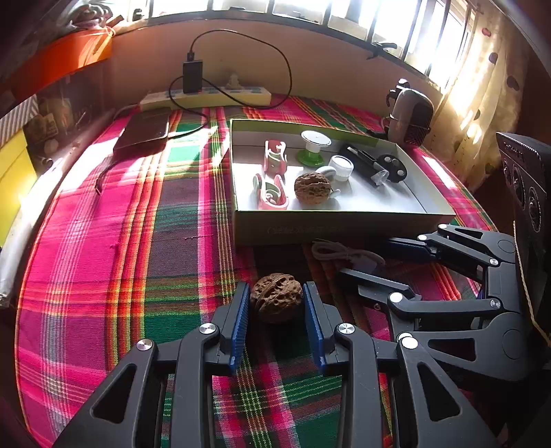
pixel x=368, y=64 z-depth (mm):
401
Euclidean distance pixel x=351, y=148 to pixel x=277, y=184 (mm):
127
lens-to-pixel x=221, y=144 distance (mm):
234
